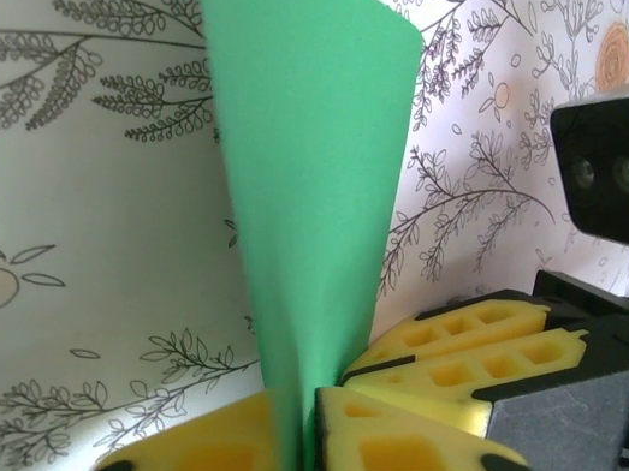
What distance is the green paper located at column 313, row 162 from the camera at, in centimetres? Depth: 9.9 centimetres.
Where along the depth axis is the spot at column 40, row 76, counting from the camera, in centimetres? Approximately 7.5 centimetres.
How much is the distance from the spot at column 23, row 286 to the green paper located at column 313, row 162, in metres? Close to 0.060 metres.
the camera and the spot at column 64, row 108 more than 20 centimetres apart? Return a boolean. False
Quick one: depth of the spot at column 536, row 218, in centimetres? About 20.2 centimetres.
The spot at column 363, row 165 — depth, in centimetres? I'd say 11.7 centimetres.
